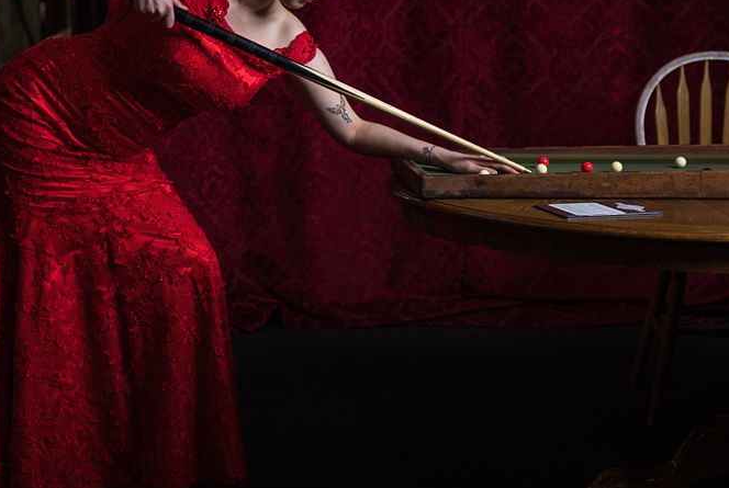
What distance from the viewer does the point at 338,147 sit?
399 centimetres

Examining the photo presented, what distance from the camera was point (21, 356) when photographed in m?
2.34

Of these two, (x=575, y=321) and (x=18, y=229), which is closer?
(x=18, y=229)

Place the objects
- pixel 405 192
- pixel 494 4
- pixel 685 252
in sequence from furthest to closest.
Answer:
pixel 494 4, pixel 405 192, pixel 685 252

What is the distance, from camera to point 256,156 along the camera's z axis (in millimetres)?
3972

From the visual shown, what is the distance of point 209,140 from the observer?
394cm

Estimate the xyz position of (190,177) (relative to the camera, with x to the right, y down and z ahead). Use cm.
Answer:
(-59, -23, 396)

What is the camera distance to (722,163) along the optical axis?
250 cm

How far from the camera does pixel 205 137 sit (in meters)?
3.93

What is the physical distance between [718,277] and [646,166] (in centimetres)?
182

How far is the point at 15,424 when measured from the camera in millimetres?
2346

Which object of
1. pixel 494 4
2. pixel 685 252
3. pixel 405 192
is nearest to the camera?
pixel 685 252

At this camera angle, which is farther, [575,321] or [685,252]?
[575,321]

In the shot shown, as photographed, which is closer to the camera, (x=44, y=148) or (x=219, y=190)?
(x=44, y=148)

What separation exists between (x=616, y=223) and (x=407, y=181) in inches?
20.4

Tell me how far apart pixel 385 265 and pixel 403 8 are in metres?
0.90

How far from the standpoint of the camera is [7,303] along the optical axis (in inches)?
94.0

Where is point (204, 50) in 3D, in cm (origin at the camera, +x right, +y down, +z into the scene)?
(-32, -39, 232)

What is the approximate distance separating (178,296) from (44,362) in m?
0.30

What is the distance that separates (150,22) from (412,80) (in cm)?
177

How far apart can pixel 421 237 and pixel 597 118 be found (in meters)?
0.75

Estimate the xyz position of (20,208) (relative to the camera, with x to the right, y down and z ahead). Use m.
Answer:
(-0.69, -0.07, 2.36)

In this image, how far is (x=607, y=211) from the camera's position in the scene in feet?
6.51
